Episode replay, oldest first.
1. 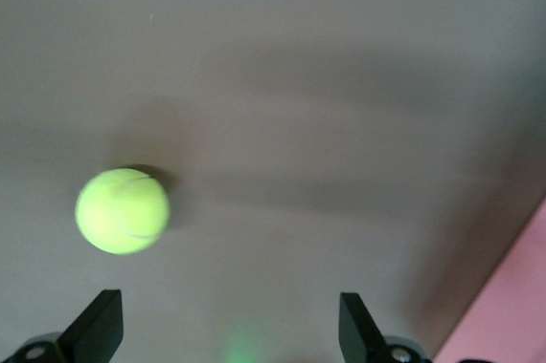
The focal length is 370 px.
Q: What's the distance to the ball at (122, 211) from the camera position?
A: About 268 mm.
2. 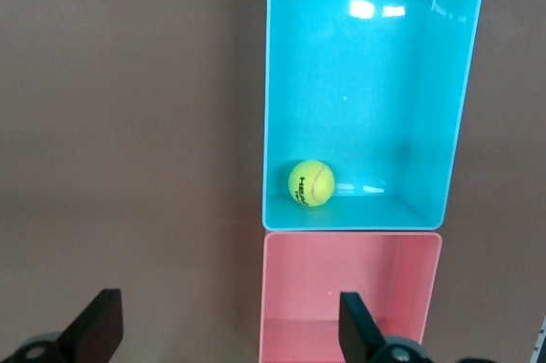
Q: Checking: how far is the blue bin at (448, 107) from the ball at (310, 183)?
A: About 204 mm.
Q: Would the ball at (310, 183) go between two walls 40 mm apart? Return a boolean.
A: False
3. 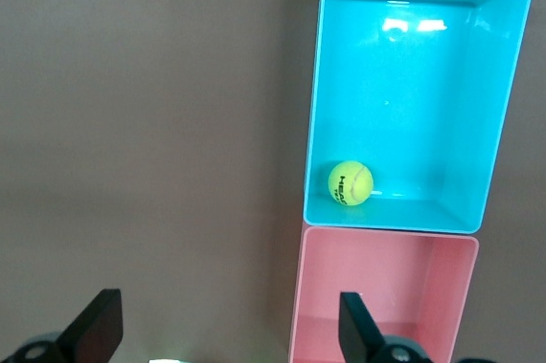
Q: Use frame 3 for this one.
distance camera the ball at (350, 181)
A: About 547 mm.
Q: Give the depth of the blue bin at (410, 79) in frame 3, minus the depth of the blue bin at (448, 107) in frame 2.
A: 83 mm.
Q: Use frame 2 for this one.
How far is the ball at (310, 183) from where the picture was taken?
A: About 528 mm.
